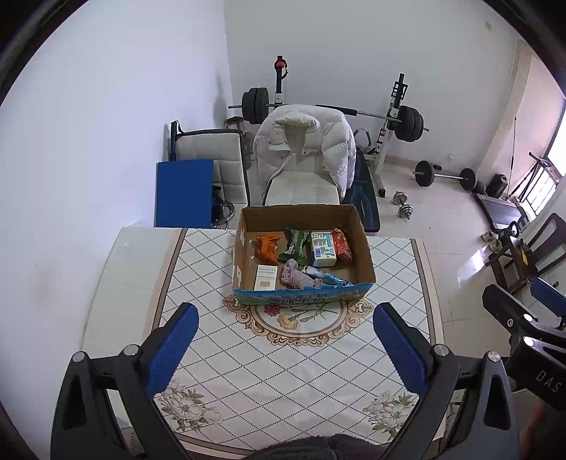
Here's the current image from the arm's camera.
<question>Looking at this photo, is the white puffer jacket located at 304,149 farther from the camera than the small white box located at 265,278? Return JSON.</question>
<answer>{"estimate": true}</answer>
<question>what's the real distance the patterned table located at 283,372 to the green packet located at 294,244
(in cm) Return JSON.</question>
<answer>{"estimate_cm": 35.2}</answer>
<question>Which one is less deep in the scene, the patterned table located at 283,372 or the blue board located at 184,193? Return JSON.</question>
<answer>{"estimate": "patterned table"}</answer>
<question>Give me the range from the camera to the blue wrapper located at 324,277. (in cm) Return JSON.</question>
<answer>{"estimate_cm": 58.7}</answer>
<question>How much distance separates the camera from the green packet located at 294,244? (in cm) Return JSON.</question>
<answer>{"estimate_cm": 62.6}</answer>
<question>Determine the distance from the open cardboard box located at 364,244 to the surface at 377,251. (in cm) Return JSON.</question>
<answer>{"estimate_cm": 15.1}</answer>
